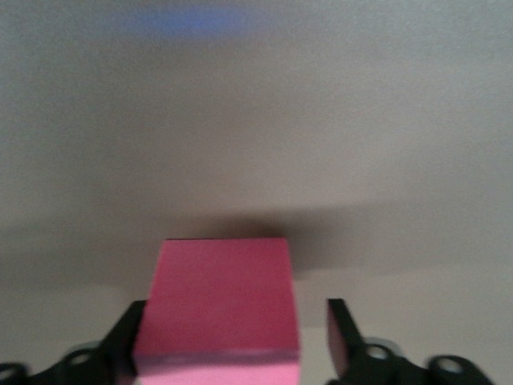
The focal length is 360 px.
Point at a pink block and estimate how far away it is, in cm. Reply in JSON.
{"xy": [217, 336], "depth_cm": 12.3}
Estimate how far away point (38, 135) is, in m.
0.139
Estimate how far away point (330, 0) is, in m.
0.118
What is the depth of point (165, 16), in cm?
11.9
